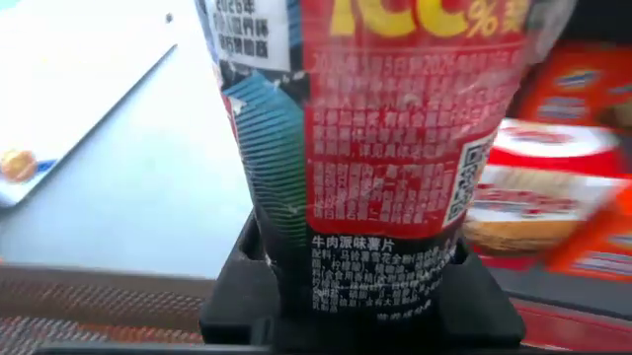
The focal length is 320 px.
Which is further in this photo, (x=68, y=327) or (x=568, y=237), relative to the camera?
(x=68, y=327)

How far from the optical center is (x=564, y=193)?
0.219 meters

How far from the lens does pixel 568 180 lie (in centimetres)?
20.9

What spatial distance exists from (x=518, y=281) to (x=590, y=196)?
0.117m

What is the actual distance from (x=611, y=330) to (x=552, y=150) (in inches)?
7.35

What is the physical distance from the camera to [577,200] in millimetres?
223

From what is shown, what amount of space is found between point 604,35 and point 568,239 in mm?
259

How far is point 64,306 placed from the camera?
367 millimetres

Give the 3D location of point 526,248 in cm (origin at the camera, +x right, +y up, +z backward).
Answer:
(17.5, -5.6, -27.3)

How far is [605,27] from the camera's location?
35.9 cm

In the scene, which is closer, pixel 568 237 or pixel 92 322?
pixel 568 237

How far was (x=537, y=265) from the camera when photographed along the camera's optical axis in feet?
1.013

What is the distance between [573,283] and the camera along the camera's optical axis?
0.982ft

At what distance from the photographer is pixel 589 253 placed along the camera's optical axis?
26.7 centimetres

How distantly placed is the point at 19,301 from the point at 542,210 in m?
0.524

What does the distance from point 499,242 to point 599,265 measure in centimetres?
8.6

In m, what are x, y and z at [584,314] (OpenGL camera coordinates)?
(0.230, -0.116, -0.282)

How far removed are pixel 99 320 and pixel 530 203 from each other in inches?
17.90

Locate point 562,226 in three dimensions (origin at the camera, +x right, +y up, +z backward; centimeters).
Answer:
(18.5, -3.5, -24.7)

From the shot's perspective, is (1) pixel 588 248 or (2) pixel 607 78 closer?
(1) pixel 588 248

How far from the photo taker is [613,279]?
28.4 centimetres
